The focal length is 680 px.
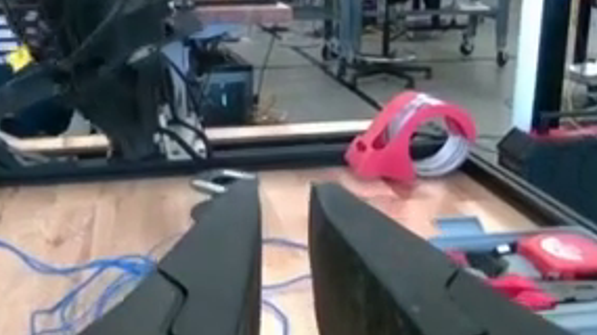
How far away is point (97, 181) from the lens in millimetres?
747

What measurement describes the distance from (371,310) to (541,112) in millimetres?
2868

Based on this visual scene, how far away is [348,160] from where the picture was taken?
2.612ft

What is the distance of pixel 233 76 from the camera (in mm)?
3009

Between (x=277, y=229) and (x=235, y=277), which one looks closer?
(x=235, y=277)

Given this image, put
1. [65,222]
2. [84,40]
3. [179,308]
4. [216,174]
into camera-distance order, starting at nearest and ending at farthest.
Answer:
[179,308] → [84,40] → [65,222] → [216,174]

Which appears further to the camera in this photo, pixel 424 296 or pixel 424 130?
pixel 424 130

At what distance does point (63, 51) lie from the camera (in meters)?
0.490

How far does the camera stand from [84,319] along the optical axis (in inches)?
19.10

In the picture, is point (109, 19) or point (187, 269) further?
point (109, 19)

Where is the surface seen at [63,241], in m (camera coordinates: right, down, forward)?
(-0.217, 0.068, 0.606)

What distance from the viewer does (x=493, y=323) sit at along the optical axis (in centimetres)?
6.7

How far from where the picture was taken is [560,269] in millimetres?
519

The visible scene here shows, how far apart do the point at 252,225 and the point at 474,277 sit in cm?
2.8

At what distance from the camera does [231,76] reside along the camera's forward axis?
3.002 meters

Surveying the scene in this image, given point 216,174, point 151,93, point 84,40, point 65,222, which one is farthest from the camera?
point 216,174

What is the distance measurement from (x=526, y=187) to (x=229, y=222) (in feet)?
2.147

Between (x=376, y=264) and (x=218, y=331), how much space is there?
2.3 centimetres

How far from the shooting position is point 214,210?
0.092 meters

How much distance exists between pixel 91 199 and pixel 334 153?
293mm

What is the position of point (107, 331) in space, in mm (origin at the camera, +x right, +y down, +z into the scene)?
(-17, 15, 61)

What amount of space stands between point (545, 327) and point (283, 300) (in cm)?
46.0

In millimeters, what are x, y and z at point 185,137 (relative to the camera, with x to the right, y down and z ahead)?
(-139, -37, 805)
